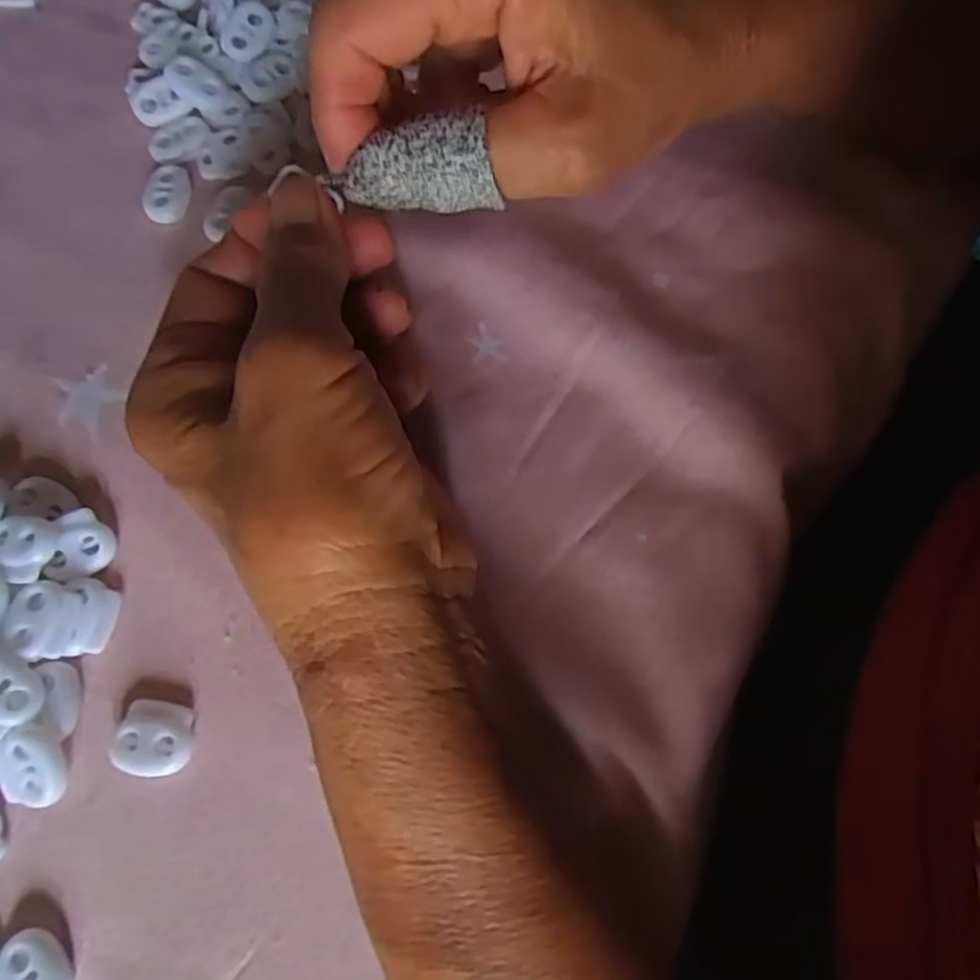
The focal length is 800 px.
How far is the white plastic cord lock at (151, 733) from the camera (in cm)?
22.1
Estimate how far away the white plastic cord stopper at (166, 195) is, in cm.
28.0
